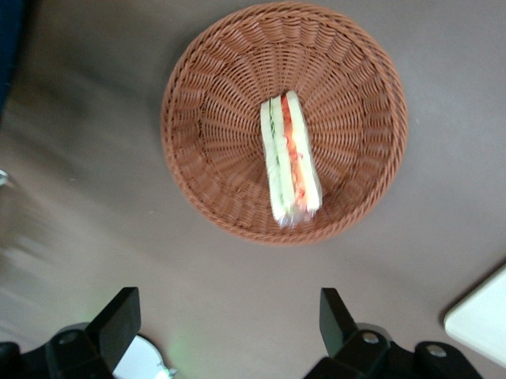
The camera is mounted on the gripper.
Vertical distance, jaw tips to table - 29.2 cm.
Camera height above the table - 41.8 cm.
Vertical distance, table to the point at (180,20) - 0.0 cm.
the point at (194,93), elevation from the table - 2.4 cm.
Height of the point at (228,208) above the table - 3.4 cm.
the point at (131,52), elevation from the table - 0.0 cm.
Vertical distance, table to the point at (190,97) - 2.8 cm.
